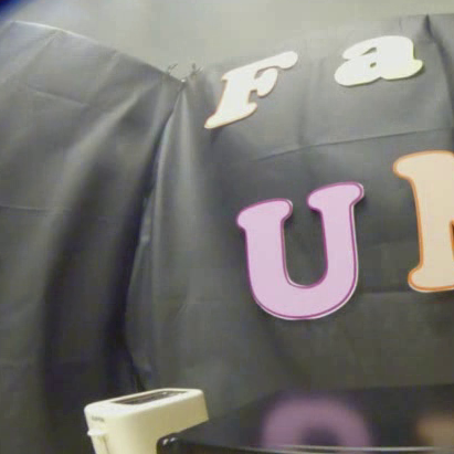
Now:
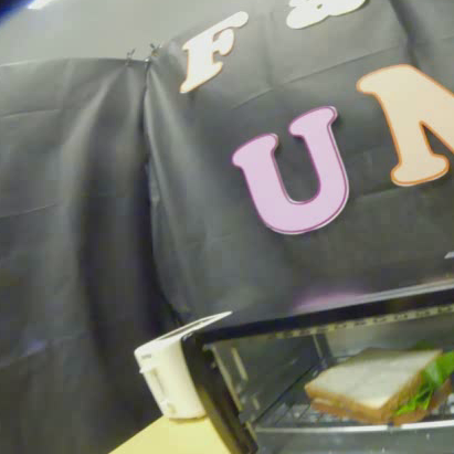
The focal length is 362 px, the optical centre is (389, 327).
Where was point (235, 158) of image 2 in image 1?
[241, 218]
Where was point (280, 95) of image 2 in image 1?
[307, 157]
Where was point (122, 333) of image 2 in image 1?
[73, 377]
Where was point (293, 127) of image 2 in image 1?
[312, 198]
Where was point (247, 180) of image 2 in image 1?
[248, 246]
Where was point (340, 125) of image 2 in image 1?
[364, 207]
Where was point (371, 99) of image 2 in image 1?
[404, 185]
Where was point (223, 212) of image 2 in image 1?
[213, 275]
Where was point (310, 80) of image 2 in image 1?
[344, 147]
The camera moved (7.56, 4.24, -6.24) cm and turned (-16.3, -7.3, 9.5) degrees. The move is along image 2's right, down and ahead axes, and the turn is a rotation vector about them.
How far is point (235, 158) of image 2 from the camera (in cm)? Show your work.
Same point in image 1: (241, 218)
Lens distortion: too large to triangulate
Estimated depth ≈ 75.1 cm
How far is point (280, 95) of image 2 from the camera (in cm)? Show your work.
Same point in image 1: (307, 157)
Lens distortion: too large to triangulate
Estimated depth ≈ 66.2 cm
